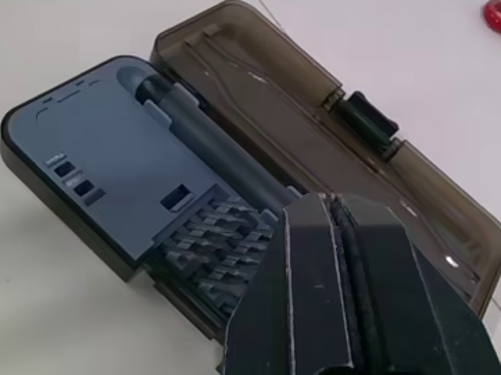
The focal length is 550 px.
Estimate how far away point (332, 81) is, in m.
0.315
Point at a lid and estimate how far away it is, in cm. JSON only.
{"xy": [321, 140], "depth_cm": 28.9}
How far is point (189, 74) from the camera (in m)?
0.270
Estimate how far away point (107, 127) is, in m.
0.224
